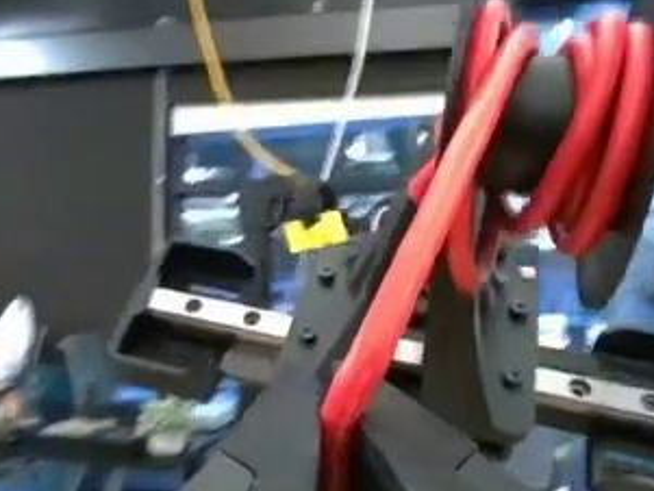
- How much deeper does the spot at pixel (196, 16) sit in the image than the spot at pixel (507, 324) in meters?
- 3.3 m
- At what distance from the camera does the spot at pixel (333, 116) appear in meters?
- 3.5 m
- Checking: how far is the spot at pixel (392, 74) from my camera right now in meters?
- 3.4 m
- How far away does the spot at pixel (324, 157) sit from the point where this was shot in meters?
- 3.5 m
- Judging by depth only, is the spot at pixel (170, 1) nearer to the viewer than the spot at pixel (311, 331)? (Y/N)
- N
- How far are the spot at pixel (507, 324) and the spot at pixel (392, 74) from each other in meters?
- 3.4 m
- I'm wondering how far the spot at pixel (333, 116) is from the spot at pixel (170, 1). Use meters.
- 1.0 m
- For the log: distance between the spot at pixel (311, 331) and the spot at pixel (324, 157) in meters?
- 3.3 m
